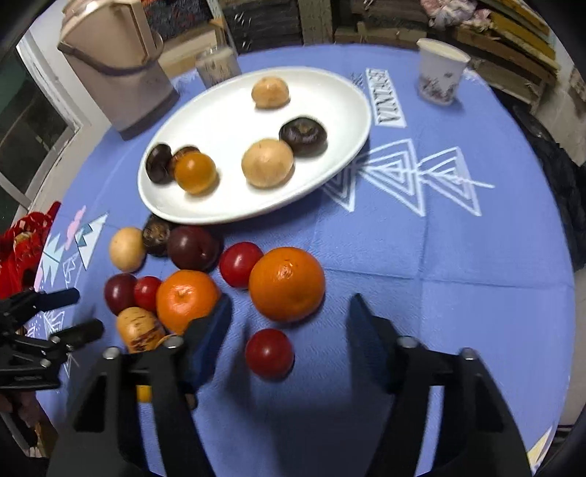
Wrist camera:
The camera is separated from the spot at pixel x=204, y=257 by 157 mm.
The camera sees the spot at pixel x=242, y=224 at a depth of 188 mm.
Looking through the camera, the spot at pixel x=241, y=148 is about 224 mm away.
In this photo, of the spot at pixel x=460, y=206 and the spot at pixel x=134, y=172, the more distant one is the spot at pixel x=134, y=172.
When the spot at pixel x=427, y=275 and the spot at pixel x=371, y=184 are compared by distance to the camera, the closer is the spot at pixel x=427, y=275.
